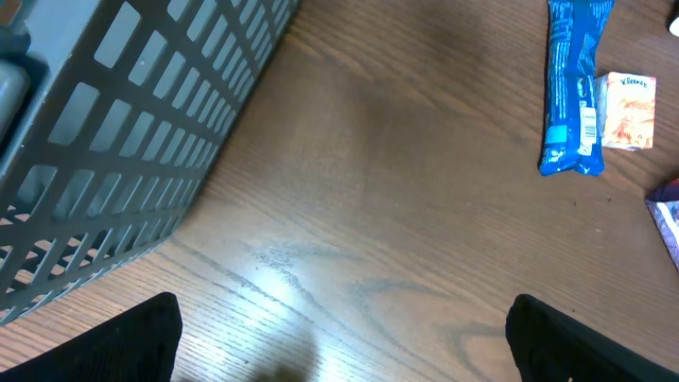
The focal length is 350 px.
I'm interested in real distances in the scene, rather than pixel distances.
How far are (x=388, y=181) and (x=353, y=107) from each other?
8.8 cm

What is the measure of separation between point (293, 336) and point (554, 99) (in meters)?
0.368

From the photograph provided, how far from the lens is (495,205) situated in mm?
372

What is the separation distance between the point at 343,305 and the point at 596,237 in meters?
0.287

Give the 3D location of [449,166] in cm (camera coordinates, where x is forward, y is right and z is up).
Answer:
(37.2, 11.6, 2.8)

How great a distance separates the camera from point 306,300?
36.0 cm

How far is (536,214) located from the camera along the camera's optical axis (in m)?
0.373

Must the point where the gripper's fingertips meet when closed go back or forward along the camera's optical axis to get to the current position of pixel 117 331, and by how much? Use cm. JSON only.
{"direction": "back", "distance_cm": 2.0}

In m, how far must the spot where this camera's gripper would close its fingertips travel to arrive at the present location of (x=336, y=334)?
0.288

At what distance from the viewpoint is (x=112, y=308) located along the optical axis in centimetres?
35.2

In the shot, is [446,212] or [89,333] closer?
[89,333]

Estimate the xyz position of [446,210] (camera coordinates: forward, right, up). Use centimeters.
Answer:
(37.0, 11.2, -2.0)

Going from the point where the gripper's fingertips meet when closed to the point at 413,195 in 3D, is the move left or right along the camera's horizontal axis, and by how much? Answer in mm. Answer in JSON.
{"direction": "right", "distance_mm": 77}

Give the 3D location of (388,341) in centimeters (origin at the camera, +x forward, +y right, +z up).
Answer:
(36.1, 5.0, -15.7)

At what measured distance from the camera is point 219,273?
0.358 meters

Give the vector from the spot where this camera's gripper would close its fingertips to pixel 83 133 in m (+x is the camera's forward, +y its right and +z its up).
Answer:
(0.046, -0.106, 0.058)

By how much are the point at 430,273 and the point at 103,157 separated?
30.8 centimetres

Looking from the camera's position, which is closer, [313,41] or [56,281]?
[56,281]

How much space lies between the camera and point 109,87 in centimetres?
14.3

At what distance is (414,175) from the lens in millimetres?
370

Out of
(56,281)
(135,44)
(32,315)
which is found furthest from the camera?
(32,315)

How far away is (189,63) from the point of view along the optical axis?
200 mm

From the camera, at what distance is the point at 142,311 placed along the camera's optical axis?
8.5 cm

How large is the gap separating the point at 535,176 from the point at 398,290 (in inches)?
7.65

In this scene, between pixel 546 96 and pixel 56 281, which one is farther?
pixel 546 96

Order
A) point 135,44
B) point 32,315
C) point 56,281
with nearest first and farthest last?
point 135,44 → point 56,281 → point 32,315

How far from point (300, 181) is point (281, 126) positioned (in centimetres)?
6.2
